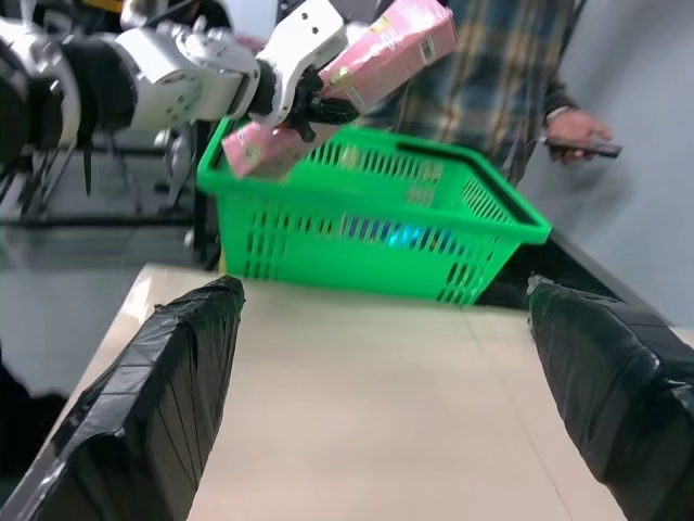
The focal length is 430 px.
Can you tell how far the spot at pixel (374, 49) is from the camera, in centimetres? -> Roughly 38.3 centimetres from the viewpoint.
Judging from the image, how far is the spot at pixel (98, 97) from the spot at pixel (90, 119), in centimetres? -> The distance is about 1.5 centimetres.
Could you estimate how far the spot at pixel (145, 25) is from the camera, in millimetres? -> Roughly 300 millimetres.
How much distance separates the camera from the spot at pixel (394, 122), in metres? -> It's 0.814 metres away.
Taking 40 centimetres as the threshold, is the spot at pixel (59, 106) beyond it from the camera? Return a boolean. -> false
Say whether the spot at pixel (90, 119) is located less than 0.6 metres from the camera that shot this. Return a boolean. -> true
